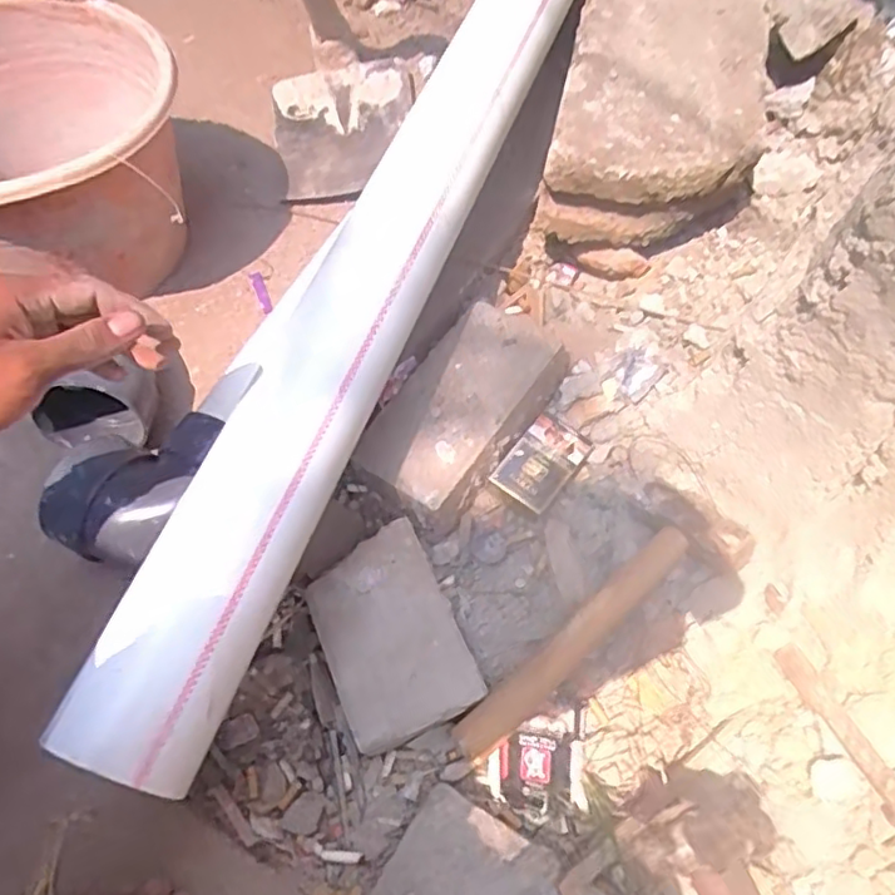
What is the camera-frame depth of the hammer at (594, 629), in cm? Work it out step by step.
Edges: (689, 496), (473, 762)
Physical size across the line of sight ≈ 26.7 cm
Size in pixels = √((689 - 473)² + (762 - 496)²) = 343 px
Focal length ≈ 720 px
Depth = focal length × physical size / size in pixels = 720 × 26.7 / 343 = 56.0 cm
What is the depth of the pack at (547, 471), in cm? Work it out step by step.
Edges: (569, 427), (512, 499)
Physical size across the line of sight ≈ 8.5 cm
Size in pixels = √((569 - 512)² + (499 - 427)²) = 92 px
Depth = focal length × physical size / size in pixels = 720 × 8.5 / 92 = 66.5 cm
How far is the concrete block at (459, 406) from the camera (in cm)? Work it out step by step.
Edges: (534, 324), (394, 488)
Physical size across the line of sight ≈ 19.7 cm
Size in pixels = √((534 - 394)² + (488 - 324)²) = 216 px
Depth = focal length × physical size / size in pixels = 720 × 19.7 / 216 = 65.7 cm
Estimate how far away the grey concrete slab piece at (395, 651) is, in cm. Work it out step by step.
Edges: (357, 544), (439, 724)
Physical size across the line of sight ≈ 15.9 cm
Size in pixels = √((439 - 357)² + (724 - 544)²) = 198 px
Depth = focal length × physical size / size in pixels = 720 × 15.9 / 198 = 57.8 cm
